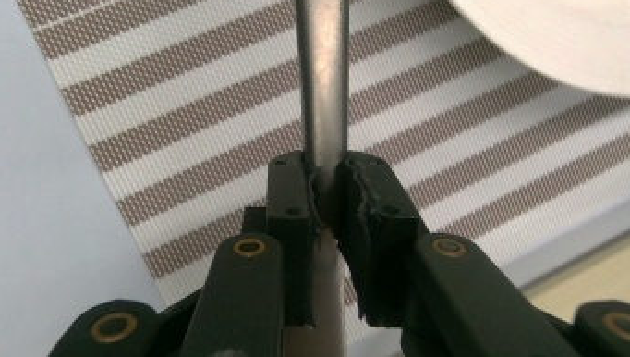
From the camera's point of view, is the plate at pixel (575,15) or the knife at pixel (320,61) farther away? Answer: plate
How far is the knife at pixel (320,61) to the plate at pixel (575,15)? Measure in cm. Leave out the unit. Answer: 13
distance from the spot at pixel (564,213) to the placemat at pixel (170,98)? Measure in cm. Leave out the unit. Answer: 18
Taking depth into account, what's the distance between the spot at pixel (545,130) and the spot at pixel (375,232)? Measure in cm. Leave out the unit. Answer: 15
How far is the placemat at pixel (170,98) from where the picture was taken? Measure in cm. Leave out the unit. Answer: 15
